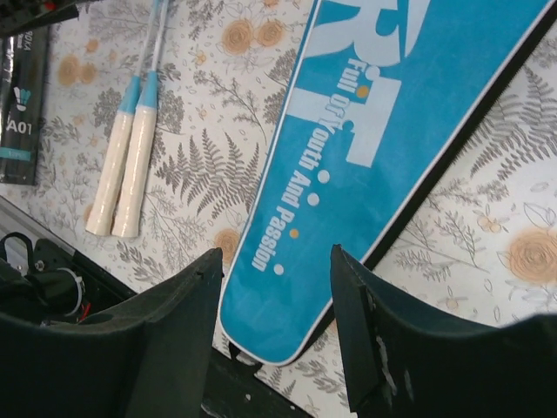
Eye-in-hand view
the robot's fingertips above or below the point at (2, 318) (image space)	above
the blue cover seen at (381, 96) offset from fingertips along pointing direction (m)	0.200
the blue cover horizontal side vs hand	right
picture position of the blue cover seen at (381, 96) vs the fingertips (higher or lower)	higher
